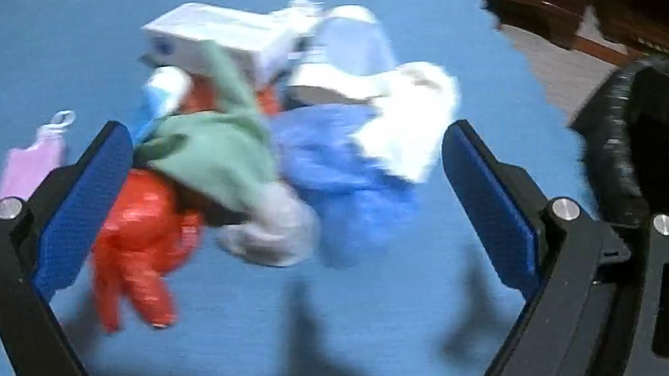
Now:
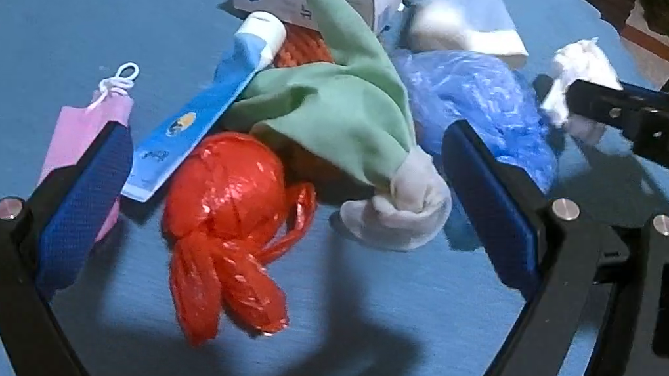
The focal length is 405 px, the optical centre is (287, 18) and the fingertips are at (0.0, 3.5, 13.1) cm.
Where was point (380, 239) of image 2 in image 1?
[254, 256]
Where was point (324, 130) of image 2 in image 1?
[194, 168]
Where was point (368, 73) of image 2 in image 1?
[242, 120]
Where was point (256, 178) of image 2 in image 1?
[150, 204]
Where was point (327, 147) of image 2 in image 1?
[197, 180]
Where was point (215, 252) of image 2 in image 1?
[120, 262]
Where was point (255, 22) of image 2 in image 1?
[161, 76]
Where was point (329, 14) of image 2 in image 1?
[214, 70]
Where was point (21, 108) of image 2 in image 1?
out of view
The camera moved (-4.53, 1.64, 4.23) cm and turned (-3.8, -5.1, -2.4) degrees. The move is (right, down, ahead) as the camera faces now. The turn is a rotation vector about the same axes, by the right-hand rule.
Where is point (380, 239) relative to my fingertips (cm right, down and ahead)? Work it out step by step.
In image 1: (254, 256)
Lens distortion: too large to triangulate
Depth: about 15.4 cm
Right of the camera: about 4.0 cm
Down from the camera: about 9.6 cm
Offset = (right, down, depth) - fingertips = (4.0, 9.6, 15.4) - (0.0, 3.5, 13.1) = (4.0, 6.1, 2.3) cm
Between the fingers? no
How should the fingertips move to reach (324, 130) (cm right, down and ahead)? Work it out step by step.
In image 1: (194, 168)
Lens distortion: too large to triangulate
Depth: about 15.2 cm
Right of the camera = (x - centre x) * depth / focal length = (324 - 287) * 15.2 / 405 = 1.4 cm
Down from the camera = (y - centre y) * depth / focal length = (130 - 18) * 15.2 / 405 = 4.2 cm
Offset = (right, down, depth) - fingertips = (1.4, 4.2, 15.2) - (0.0, 3.5, 13.1) = (1.4, 0.7, 2.1) cm
Between the fingers? no
